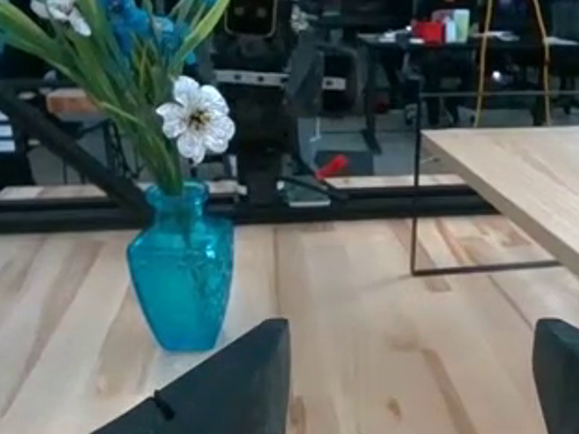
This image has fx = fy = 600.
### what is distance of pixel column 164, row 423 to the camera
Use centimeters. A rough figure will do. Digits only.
7

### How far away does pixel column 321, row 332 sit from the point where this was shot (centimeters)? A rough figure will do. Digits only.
50

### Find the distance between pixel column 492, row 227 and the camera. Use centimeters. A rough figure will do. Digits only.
71

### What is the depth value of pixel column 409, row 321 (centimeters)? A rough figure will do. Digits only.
51

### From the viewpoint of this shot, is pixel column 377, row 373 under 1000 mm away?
yes

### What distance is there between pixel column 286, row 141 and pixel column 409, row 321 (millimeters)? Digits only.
293

